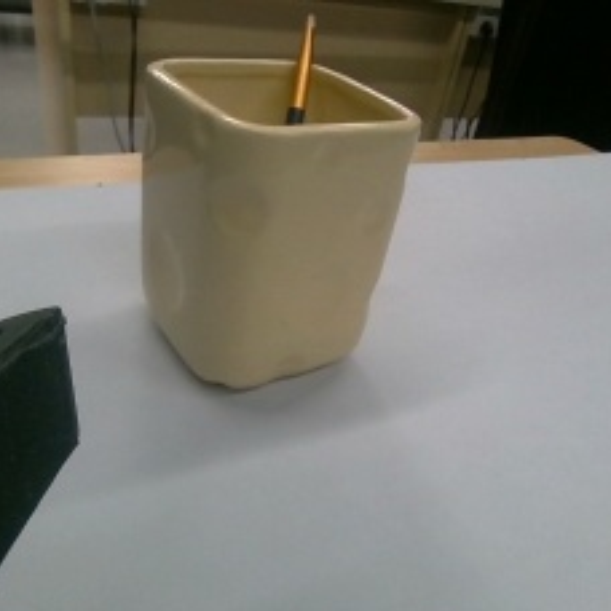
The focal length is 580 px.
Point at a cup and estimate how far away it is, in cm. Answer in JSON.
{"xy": [269, 194], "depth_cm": 18.4}
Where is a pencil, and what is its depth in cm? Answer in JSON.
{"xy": [298, 105], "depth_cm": 24.7}
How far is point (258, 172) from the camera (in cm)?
17.9
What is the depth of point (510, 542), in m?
0.204
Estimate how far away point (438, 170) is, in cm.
50.4
